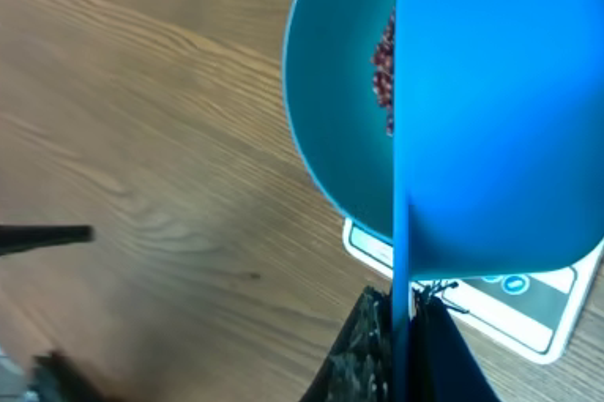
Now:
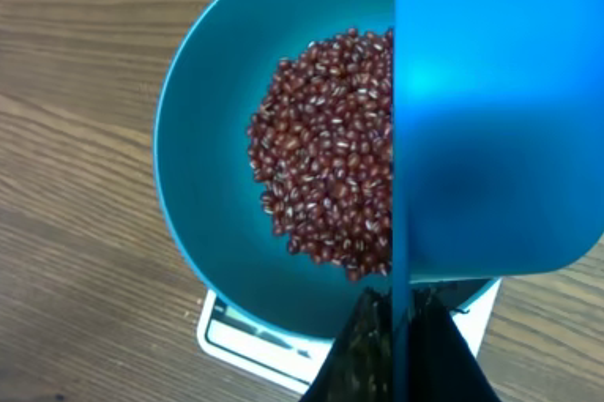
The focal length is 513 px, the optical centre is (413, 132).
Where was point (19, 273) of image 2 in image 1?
[225, 178]
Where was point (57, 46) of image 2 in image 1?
out of view
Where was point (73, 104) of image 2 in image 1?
[254, 44]
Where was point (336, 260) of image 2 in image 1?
hidden
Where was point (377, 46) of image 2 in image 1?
out of view
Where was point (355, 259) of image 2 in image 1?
hidden
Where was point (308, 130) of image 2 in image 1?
hidden
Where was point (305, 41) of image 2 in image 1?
out of view
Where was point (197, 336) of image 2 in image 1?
[343, 238]
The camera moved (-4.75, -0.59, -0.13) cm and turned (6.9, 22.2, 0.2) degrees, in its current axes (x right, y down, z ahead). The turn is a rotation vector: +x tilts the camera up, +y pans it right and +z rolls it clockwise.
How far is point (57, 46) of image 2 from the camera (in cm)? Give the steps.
In image 1: out of view, so can't triangulate
Depth by eye ≈ 34.1 cm
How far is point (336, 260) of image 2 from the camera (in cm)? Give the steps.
In image 1: hidden, so can't triangulate
Depth by eye ≈ 24.8 cm
